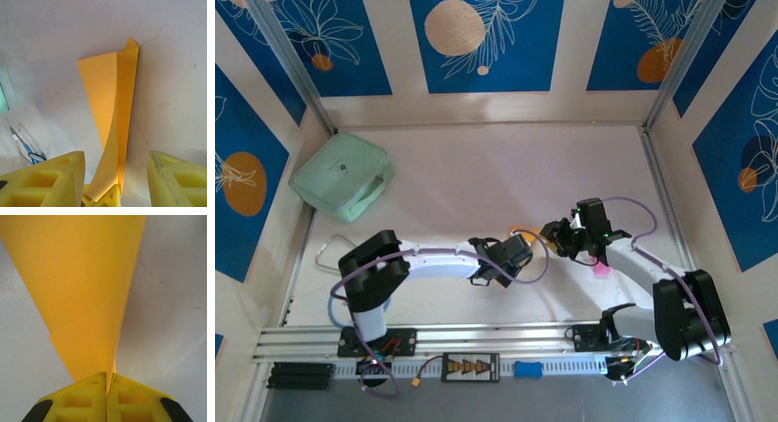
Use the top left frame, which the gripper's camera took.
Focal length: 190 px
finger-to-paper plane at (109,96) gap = 0.086 metres.
